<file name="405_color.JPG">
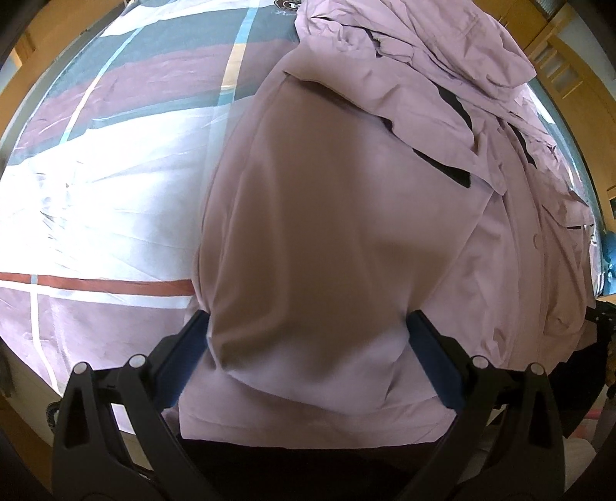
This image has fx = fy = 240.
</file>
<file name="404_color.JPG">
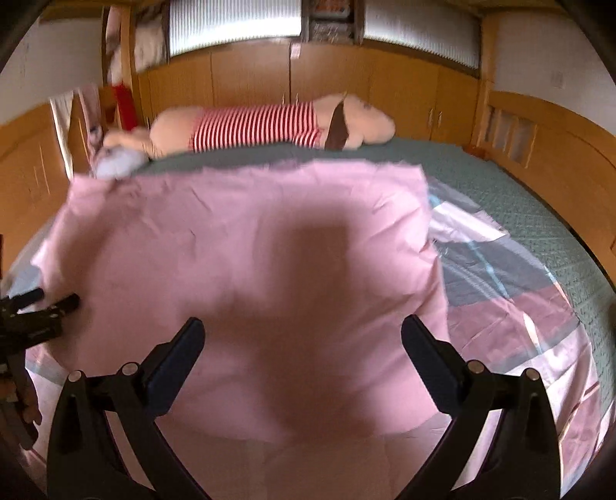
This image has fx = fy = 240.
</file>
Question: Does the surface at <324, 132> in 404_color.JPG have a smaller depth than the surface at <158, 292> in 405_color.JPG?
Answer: Nope

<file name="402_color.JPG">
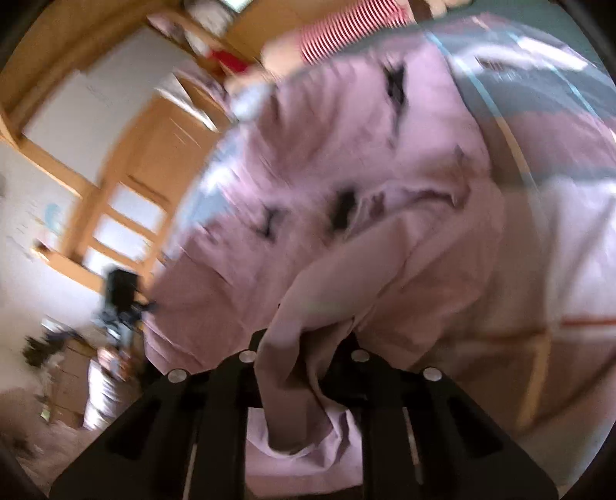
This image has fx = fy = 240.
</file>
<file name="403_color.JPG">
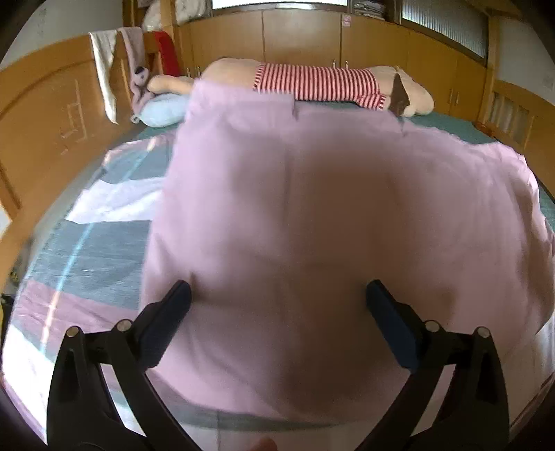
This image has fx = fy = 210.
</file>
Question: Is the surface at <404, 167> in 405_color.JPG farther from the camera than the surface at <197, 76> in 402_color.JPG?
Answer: Nope

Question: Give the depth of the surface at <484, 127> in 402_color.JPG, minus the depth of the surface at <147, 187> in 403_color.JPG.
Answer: -0.160 m

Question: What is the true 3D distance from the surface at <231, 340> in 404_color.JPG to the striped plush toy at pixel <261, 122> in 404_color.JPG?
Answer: About 0.923 m

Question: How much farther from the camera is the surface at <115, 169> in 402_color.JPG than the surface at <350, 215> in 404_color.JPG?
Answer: 0.467 m

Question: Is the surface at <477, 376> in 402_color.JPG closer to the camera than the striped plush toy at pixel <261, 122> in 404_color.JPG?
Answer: Yep

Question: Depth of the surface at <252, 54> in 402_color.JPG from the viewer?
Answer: About 1.085 m

